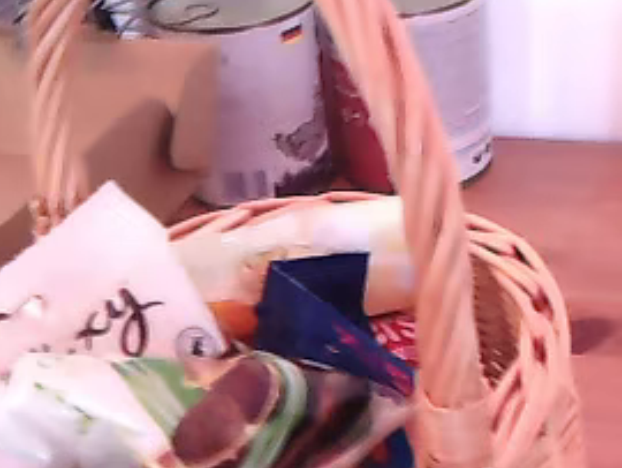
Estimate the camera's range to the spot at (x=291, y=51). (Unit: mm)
Depth: 623 mm.
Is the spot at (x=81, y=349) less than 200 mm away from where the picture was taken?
no
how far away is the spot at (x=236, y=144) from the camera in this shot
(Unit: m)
It's about 0.645 m away.
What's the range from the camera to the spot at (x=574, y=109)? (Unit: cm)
It's about 69.6 cm away.
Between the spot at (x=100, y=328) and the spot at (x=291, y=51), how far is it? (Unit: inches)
Approximately 13.4 in.
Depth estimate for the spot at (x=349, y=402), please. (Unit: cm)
It's roughly 30.2 cm from the lens.
